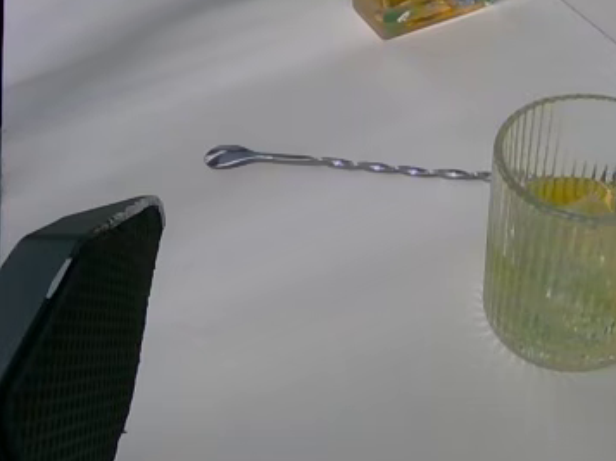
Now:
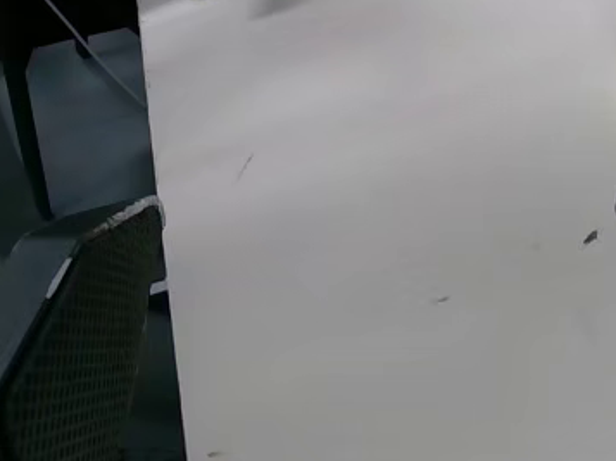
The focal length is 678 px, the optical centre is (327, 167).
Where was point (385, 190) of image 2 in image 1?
[240, 419]
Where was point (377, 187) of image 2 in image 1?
[232, 415]
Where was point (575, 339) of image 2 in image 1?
out of view
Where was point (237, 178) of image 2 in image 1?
hidden
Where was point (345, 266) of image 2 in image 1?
out of view
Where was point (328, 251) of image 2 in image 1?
out of view
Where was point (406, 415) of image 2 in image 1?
out of view
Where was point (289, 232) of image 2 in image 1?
out of view
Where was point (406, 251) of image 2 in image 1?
out of view
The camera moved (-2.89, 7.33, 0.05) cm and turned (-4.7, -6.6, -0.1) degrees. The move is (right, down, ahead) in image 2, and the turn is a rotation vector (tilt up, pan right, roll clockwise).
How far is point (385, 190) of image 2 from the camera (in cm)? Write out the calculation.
In image 1: (240, 419)
Lens distortion: small
With the camera's turn undone = (240, 419) rotated by (4.7, 6.6, 0.1) degrees = (319, 356)
Shift in y = 356 − 190 = 166 px
Pixels from centre = 356 − 167 = 189 px
Depth = (focal length × move down − pixels from centre × move ahead) / shift = (678 × 7.33 − 189 × 0.05) / 166 = (4969.74 − 9.45) / 166 = 4960.29 / 166 = 29.9 cm
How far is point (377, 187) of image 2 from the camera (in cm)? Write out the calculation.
In image 1: (232, 415)
Lens distortion: small
With the camera's turn undone = (232, 415) rotated by (4.7, 6.6, 0.1) degrees = (312, 352)
Shift in y = 352 − 187 = 165 px
Pixels from centre = 352 − 167 = 185 px
Depth = (focal length × move down − pixels from centre × move ahead) / shift = (678 × 7.33 − 185 × 0.05) / 165 = (4969.74 − 9.25) / 165 = 4960.49 / 165 = 30.1 cm
